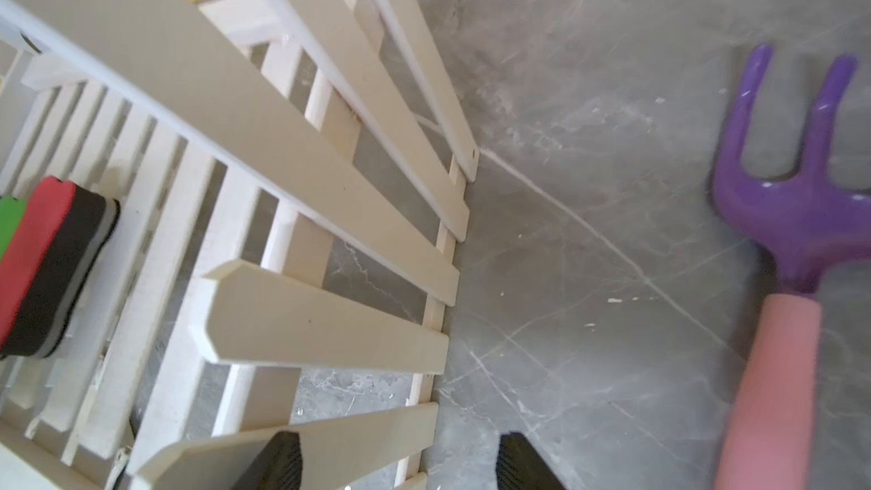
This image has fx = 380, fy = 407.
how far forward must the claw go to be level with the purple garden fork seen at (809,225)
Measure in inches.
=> 3.7 in
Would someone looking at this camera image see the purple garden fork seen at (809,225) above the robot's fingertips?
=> Yes
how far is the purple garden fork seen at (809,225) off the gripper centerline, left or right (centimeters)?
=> Right by 18.8 cm
